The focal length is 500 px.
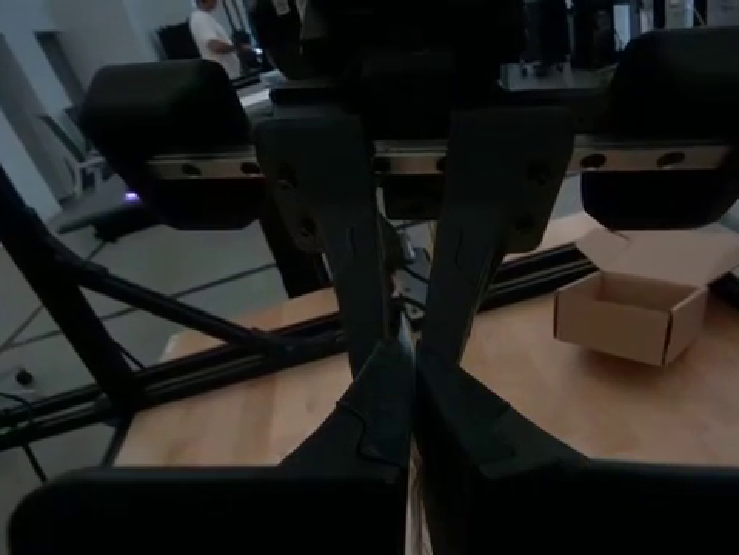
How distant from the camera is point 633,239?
0.607 m

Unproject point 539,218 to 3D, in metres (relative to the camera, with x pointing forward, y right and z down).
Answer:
(0.143, 0.048, -0.017)

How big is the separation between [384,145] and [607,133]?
0.062 metres

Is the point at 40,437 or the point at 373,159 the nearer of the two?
the point at 373,159

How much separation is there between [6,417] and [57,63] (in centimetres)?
519.6

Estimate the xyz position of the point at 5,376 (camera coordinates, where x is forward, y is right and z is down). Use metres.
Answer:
(2.420, -1.820, 0.497)

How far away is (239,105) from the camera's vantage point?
15.5 cm

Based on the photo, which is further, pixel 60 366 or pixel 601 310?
pixel 60 366

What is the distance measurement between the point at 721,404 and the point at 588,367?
0.113m

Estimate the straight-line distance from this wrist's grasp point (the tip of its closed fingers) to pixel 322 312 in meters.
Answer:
0.631

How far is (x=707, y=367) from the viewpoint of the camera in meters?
0.472

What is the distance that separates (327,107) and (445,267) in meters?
0.056

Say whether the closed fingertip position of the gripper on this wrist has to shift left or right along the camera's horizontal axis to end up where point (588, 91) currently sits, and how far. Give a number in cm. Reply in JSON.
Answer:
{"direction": "right", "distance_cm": 5.1}

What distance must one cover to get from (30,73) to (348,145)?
5.568m

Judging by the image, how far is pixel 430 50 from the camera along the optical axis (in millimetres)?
134

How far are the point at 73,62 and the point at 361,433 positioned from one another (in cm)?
584.8

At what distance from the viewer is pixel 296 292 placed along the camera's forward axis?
3.250 ft

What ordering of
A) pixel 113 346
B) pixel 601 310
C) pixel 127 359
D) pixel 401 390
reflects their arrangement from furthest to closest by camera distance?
pixel 127 359
pixel 113 346
pixel 601 310
pixel 401 390

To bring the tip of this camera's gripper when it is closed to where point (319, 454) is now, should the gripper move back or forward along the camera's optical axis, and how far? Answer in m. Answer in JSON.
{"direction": "back", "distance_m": 0.049}

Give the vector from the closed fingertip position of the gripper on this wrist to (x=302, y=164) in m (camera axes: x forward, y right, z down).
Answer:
(0.019, -0.025, -0.048)

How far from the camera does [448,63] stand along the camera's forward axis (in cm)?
13.1

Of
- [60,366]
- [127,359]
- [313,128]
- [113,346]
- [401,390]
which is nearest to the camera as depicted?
[401,390]

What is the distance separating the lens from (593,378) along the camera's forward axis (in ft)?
1.636

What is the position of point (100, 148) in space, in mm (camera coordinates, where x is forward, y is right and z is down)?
(143, -79, -38)

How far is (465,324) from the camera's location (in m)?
0.117

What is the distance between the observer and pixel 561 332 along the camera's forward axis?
503 millimetres

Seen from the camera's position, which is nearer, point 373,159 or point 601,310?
point 373,159
